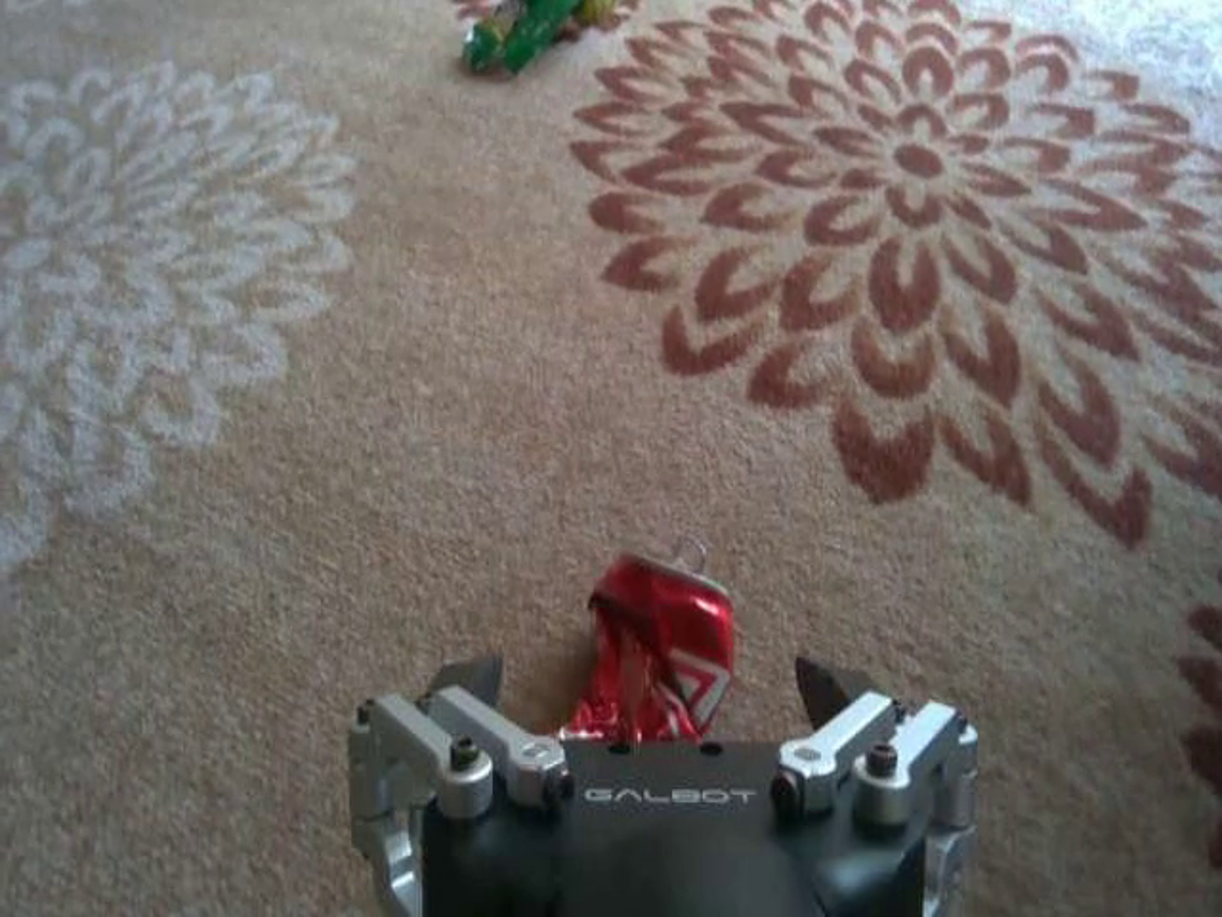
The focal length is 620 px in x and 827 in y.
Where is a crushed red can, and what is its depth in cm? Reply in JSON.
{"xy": [661, 648], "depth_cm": 24.2}
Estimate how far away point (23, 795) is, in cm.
24.1
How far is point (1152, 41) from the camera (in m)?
0.639
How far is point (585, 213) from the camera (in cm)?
45.7
